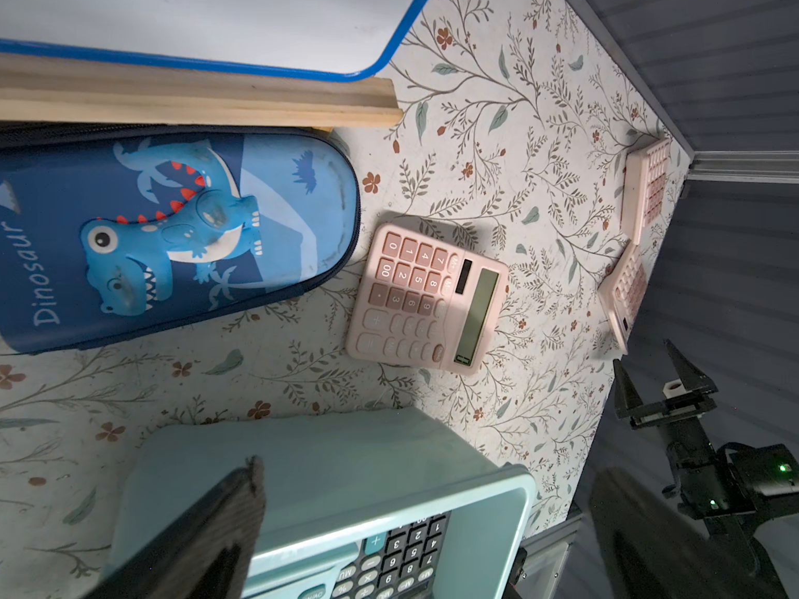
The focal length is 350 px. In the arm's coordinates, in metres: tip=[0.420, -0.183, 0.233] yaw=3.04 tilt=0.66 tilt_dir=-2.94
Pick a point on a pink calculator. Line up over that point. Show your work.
Pink calculator: at (431, 295)
Going straight down, the gripper lands at: (260, 300)
Gap right in the image ≈ 0.151 m
Gap up in the image ≈ -0.027 m
Image right, in the arm's axes = (cos(yaw), sin(yaw)) = (cos(3.04), sin(3.04)) = (-0.995, 0.101)
Image up, in the arm's axes = (-sin(yaw), cos(yaw)) = (-0.101, -0.995)
Move = gap right × image right + gap up × image up = 0.151 × (-0.995, 0.101) + (-0.027) × (-0.101, -0.995) = (-0.148, 0.042) m
Target = tip + move = (0.420, -0.183) + (-0.148, 0.042) = (0.272, -0.141) m
Length of the move = √((-0.148)² + 0.042²) = 0.154 m
Lined up already (within 0.02 m)? 0.154 ≥ 0.02, so no
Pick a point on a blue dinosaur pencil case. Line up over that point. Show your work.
Blue dinosaur pencil case: at (102, 234)
Going straight down, the gripper lands at: (260, 300)
Gap right in the image ≈ -0.070 m
Gap up in the image ≈ 0.050 m
Image right, in the arm's axes = (cos(yaw), sin(yaw)) = (cos(3.04), sin(3.04)) = (-0.995, 0.101)
Image up, in the arm's axes = (-sin(yaw), cos(yaw)) = (-0.101, -0.995)
Move = gap right × image right + gap up × image up = -0.070 × (-0.995, 0.101) + 0.050 × (-0.101, -0.995) = (0.065, -0.057) m
Target = tip + move = (0.420, -0.183) + (0.065, -0.057) = (0.485, -0.240) m
Length of the move = √(0.065² + (-0.057)²) = 0.086 m
Lined up already (within 0.02 m)? 0.086 ≥ 0.02, so no
